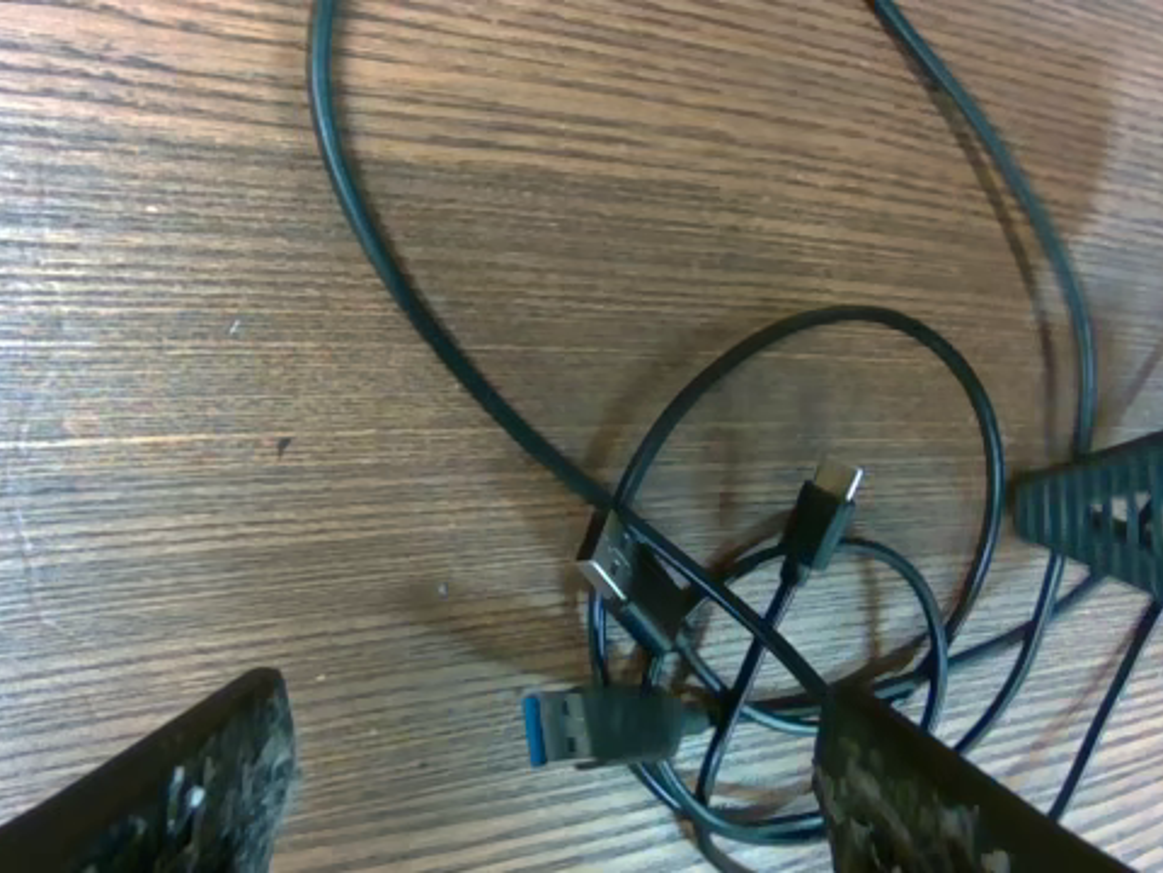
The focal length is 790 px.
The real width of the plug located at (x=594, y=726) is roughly 1.4 cm.
